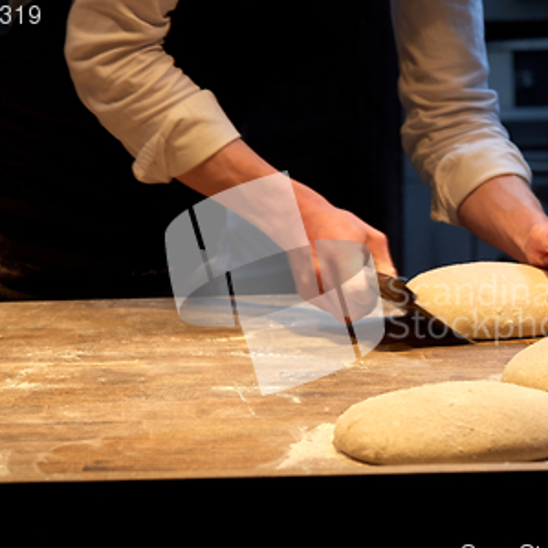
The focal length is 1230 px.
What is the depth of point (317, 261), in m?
1.574
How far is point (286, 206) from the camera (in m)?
1.602
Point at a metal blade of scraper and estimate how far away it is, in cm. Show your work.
Location: (407, 299)
Endpoints: (376, 275), (475, 343)
Size in pixels = √((475 - 376)² + (343 - 275)²) = 120 px
True size ≈ 15.0 cm
Distance from the camera = focal length × true size / size in pixels = 1230 × 15.0 / 120 = 153.8 cm
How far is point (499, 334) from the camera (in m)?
1.580
